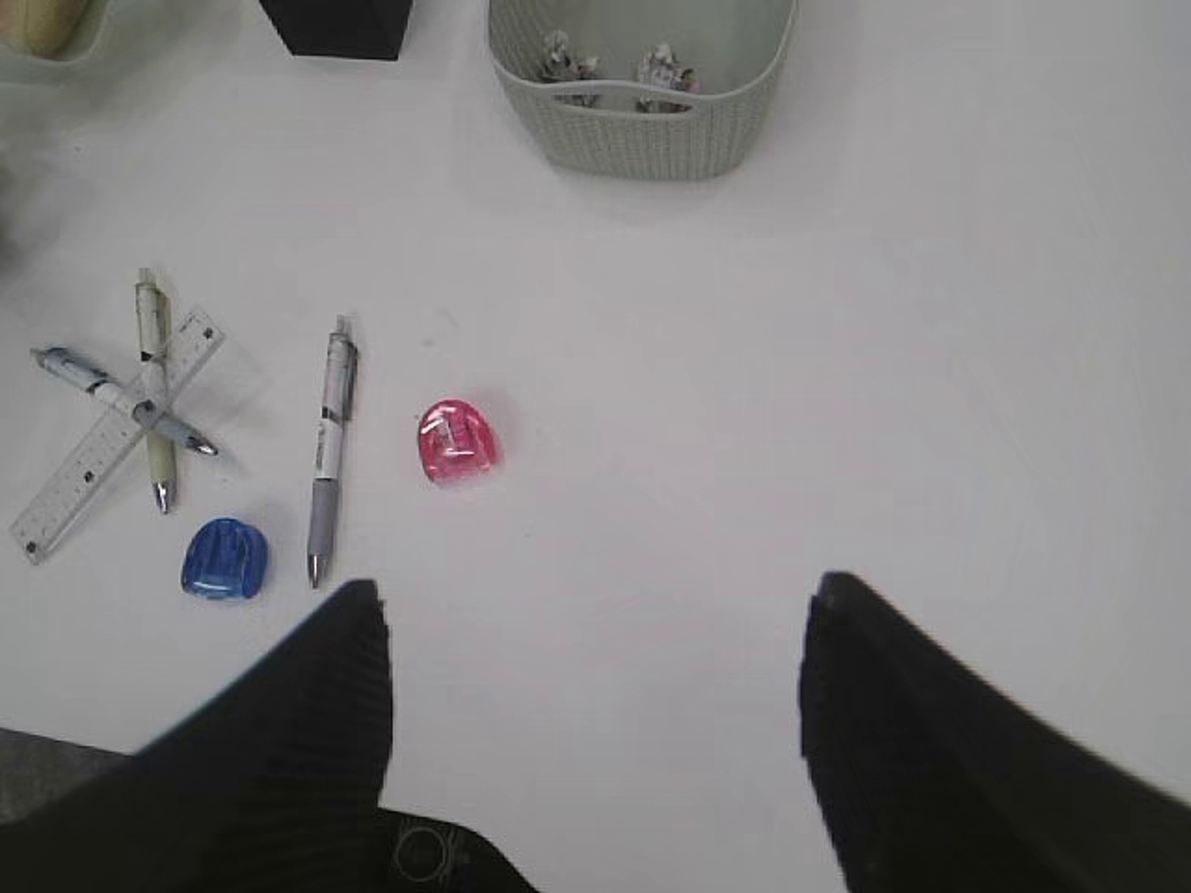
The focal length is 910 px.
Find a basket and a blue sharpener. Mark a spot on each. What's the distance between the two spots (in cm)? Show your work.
Basket: at (642, 140), depth ≈ 47.1 cm
Blue sharpener: at (226, 560), depth ≈ 46.2 cm
Difference in the image plane ≈ 30.1 cm
Depth difference = 47.1 − 46.2 = 0.9 cm
Total distance = √(difference in the image plane² + depth difference²) = √(30.1² + 0.9²) = 30.1 cm
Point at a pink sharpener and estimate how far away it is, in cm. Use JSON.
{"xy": [456, 445], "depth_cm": 46.8}
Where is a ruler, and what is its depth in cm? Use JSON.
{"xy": [107, 466], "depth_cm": 48.5}
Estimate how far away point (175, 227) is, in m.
0.55
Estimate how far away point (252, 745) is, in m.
0.08
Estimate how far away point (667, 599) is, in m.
0.45
